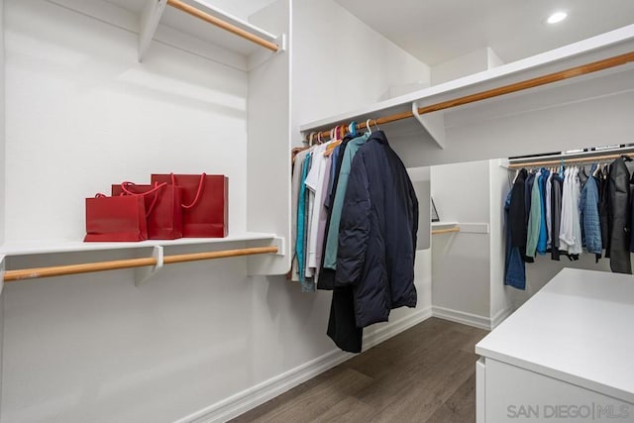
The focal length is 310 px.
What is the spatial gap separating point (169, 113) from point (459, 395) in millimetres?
2258

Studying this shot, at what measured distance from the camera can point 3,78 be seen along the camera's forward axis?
3.53ft

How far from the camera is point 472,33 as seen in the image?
2.65m

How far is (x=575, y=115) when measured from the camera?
146cm

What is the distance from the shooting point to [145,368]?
1.42 metres

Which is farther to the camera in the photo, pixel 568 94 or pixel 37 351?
pixel 568 94

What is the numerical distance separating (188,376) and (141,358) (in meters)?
0.27

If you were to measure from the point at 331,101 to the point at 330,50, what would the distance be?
37 cm

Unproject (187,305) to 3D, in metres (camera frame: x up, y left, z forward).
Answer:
(-0.47, 0.64, 1.55)

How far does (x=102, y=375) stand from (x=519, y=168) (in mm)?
2972

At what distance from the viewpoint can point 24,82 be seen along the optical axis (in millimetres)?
1154

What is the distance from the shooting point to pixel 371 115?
172 centimetres

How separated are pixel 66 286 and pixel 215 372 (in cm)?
83

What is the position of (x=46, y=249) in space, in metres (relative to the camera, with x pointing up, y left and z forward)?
(-0.11, 0.82, 0.95)

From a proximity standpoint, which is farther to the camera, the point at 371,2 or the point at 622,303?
the point at 371,2

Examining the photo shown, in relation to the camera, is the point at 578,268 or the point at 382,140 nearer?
the point at 382,140

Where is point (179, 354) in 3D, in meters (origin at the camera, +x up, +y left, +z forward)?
(-0.69, 0.67, 1.52)

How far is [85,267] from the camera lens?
102cm

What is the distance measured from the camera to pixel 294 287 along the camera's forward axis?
2.02m

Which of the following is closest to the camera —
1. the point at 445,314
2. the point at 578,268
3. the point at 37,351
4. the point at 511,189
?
the point at 37,351

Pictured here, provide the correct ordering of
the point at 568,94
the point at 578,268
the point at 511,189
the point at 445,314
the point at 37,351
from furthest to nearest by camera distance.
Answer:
1. the point at 445,314
2. the point at 511,189
3. the point at 578,268
4. the point at 568,94
5. the point at 37,351

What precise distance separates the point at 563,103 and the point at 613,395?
1321 mm

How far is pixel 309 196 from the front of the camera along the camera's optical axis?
171cm
